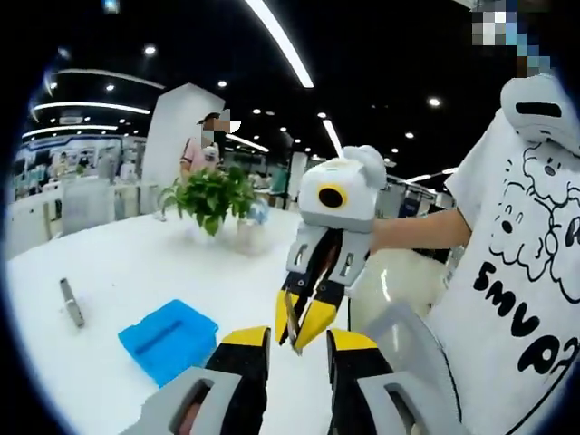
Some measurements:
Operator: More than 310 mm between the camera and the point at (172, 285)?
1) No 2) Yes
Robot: 2) Yes
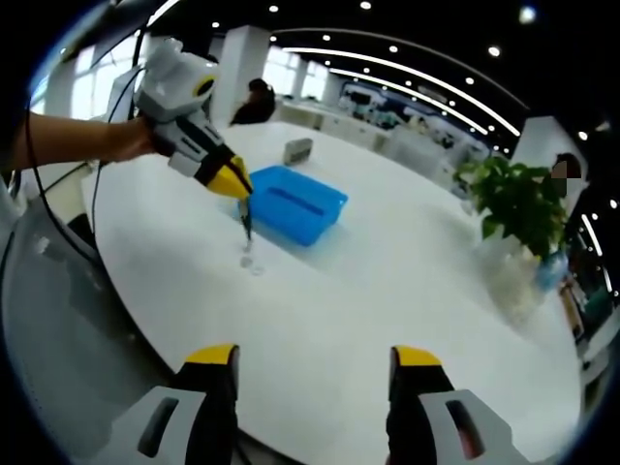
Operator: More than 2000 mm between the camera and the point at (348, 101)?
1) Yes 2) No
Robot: 1) Yes
